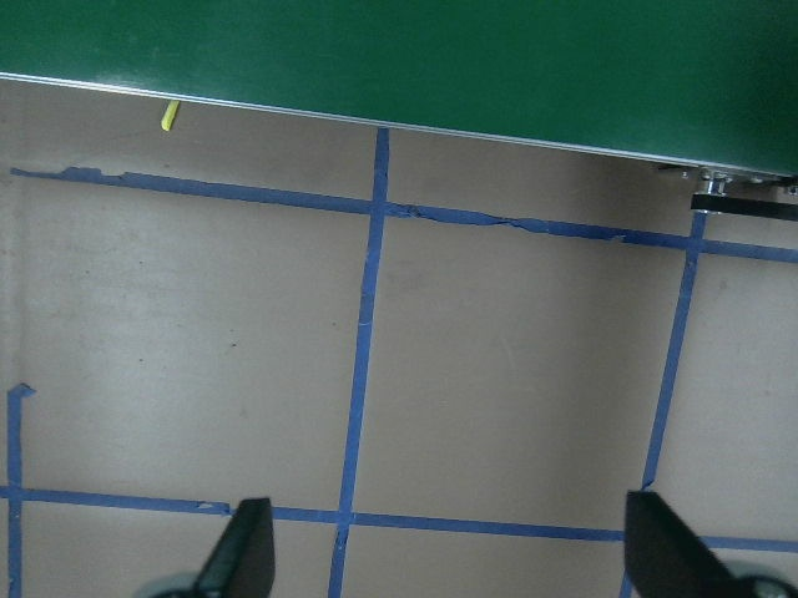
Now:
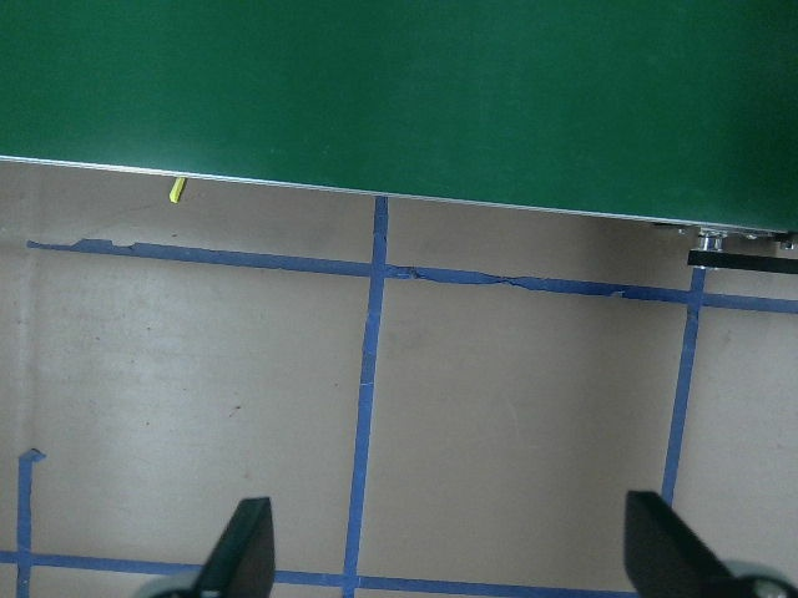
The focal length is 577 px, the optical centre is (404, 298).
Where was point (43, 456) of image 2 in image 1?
[32, 391]
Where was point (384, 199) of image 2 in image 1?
[386, 133]
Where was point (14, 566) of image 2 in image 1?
[5, 501]
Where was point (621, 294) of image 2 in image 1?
[622, 238]
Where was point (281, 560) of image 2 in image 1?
[277, 497]
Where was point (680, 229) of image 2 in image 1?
[684, 172]
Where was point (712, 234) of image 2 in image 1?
[717, 177]
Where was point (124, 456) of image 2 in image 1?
[116, 392]
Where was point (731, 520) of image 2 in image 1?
[716, 462]
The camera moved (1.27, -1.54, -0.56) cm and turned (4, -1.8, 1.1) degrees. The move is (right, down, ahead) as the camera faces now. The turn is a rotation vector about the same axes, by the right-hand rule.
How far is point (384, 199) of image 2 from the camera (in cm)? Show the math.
In image 1: (386, 133)
Lens distortion: small
Without the rotation = (386, 133) rotated by (-4, 1.8, -1.1) degrees = (402, 176)
Parallax in y = 176 − 199 = -23 px
Pixels from centre = 176 − 298 = -122 px
Depth = (focal length × move down − pixels from centre × move ahead) ÷ parallax = (577 × (-1.54) − (-122) × (-0.56)) ÷ (-23) = (-888.58 − 68.32) ÷ (-23) = -956.9 ÷ (-23) = 41.6 cm
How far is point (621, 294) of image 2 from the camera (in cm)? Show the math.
In image 1: (622, 238)
Lens distortion: small
Without the rotation = (622, 238) rotated by (-4, 1.8, -1.1) degrees = (641, 274)
Parallax in x = 641 − 621 = 20 px
Pixels from centre = 641 − 404 = 237 px
Depth = (focal length × move right − pixels from centre × move ahead) ÷ parallax = (577 × 1.27 − 237 × (-0.56)) ÷ 20 = (732.79 − (-132.72)) ÷ 20 = 865.51 ÷ 20 = 43.3 cm
